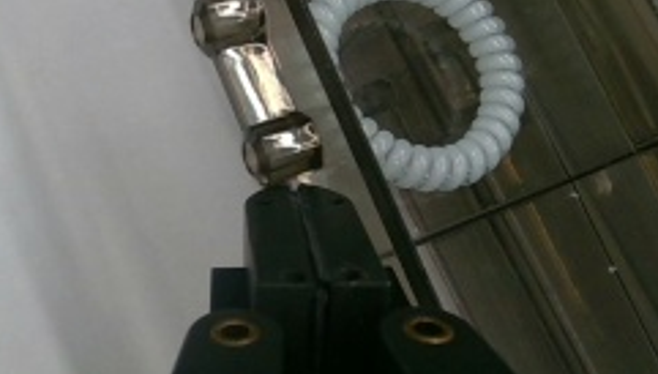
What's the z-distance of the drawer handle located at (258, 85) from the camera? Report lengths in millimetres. I'd estimate 112 millimetres.
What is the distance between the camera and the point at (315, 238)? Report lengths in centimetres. Roughly 8.8 centimetres.
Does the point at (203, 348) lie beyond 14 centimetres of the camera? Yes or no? no
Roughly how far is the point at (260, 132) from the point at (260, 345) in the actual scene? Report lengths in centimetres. It comes to 4.9 centimetres.
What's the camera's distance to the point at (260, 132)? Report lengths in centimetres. That's 10.8 centimetres.
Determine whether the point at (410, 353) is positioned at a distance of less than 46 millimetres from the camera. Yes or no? no
